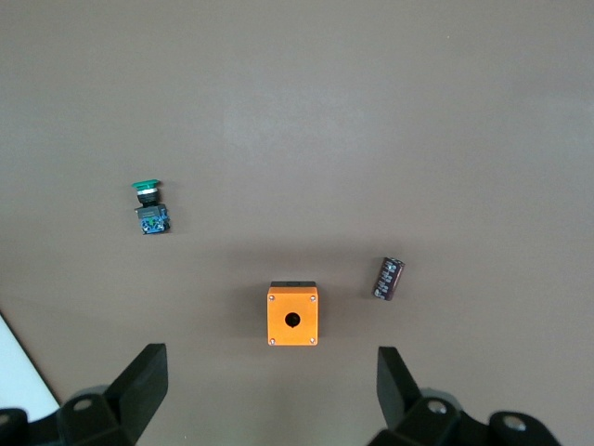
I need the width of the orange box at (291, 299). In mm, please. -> around 72 millimetres
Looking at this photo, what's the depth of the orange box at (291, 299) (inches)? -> around 20.2 inches
